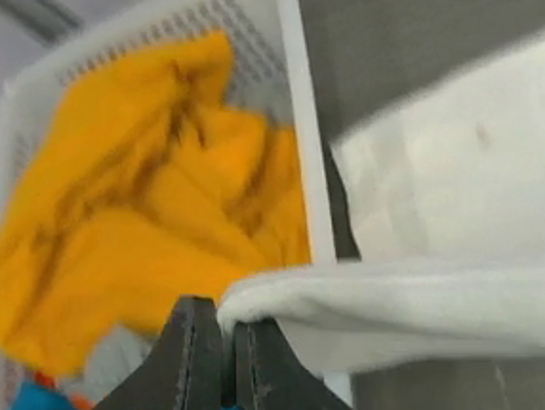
Seen from the camera, which is farther off, the spot at (189, 231) or the spot at (69, 54)?
=> the spot at (69, 54)
What's nearer the camera in this picture, the spot at (536, 63) or the spot at (174, 357)?
=> the spot at (174, 357)
So how far away from us is the spot at (239, 111) in this picture?
=> 48 centimeters
Quick one: depth of the spot at (20, 304)?
=> 42 centimeters
So how far away from us is the spot at (473, 159) in this picture?
=> 48 centimeters
What's the length of the vector from the spot at (174, 357) to the spot at (473, 159)?
=> 40 centimeters
I'm wondering how far the spot at (239, 111) is from the spot at (69, 54).
=> 17 centimeters
